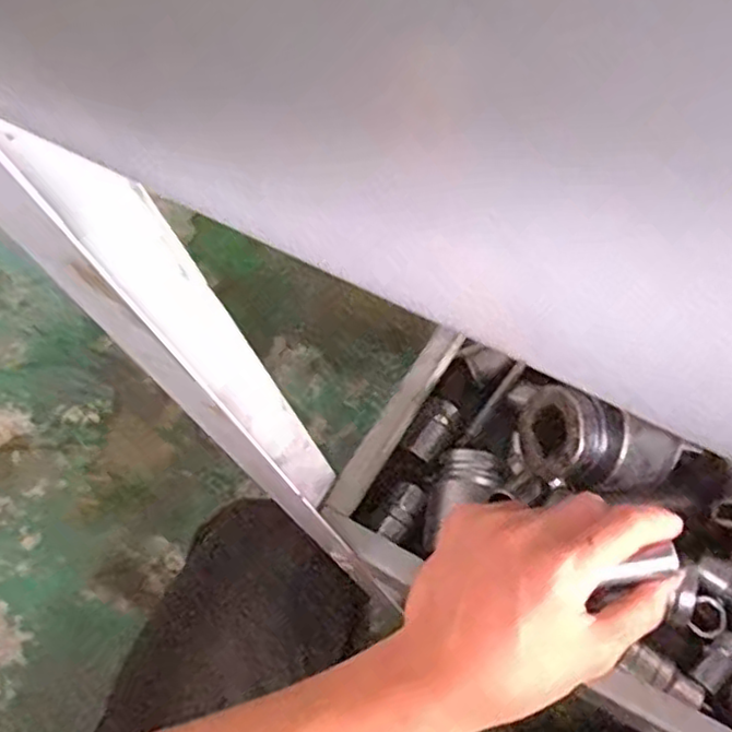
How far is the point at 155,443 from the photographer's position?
3.044ft

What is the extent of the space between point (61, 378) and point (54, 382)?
1.1 cm

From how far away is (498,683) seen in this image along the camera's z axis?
27.6 centimetres

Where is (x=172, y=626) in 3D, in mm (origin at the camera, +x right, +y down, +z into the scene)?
(-154, 209, 583)

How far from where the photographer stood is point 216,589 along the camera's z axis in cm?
59.1

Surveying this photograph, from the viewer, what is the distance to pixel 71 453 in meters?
0.945

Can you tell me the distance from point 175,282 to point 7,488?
846mm

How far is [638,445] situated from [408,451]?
12.4cm

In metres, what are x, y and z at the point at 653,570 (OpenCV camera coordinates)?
(0.126, 0.089, 0.302)

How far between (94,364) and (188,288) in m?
0.850

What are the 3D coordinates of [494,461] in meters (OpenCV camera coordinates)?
(0.068, 0.051, 0.380)

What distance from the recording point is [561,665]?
0.914 ft

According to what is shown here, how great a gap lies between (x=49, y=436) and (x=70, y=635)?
0.254 meters

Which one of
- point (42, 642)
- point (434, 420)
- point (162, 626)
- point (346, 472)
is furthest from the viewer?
point (42, 642)

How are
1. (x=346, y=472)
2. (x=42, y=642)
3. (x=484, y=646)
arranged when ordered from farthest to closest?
(x=42, y=642) → (x=346, y=472) → (x=484, y=646)

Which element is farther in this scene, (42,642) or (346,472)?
(42,642)

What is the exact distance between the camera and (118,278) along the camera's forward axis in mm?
191

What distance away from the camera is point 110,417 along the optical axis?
967 millimetres

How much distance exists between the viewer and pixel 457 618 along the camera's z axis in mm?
290

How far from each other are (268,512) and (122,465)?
384mm

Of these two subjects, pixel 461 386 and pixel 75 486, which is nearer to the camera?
pixel 461 386

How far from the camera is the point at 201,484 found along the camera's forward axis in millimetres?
878

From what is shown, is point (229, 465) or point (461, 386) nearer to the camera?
point (461, 386)
